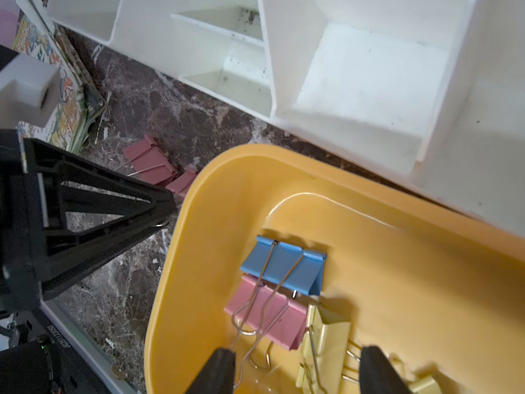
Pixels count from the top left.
Q: Could you tell me how long the blue clip at x=302, y=281 is in the real world?
A: 5.1 cm
